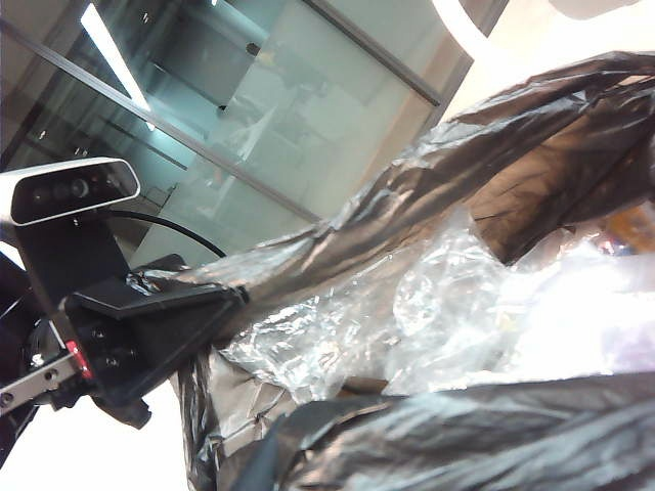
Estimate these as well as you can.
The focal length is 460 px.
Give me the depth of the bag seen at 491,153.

18.3 cm

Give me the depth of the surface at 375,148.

294.5 cm

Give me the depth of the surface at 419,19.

288.7 cm

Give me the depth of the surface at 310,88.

278.6 cm

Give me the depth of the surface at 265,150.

277.2 cm

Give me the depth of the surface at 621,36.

64.0 cm

